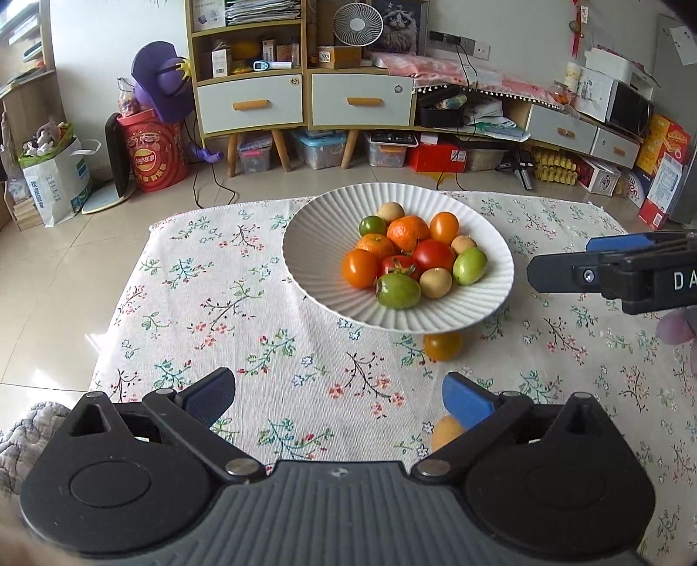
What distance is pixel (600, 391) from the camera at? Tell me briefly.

Roughly 8.0 inches.

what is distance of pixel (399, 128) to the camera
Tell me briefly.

It's about 39.9 inches away.

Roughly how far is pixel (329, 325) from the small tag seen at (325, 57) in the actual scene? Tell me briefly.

That's roughly 38.0 inches.

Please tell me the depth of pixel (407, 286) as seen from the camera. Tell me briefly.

8.8 inches or so.

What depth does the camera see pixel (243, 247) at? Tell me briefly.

About 12.6 inches from the camera.

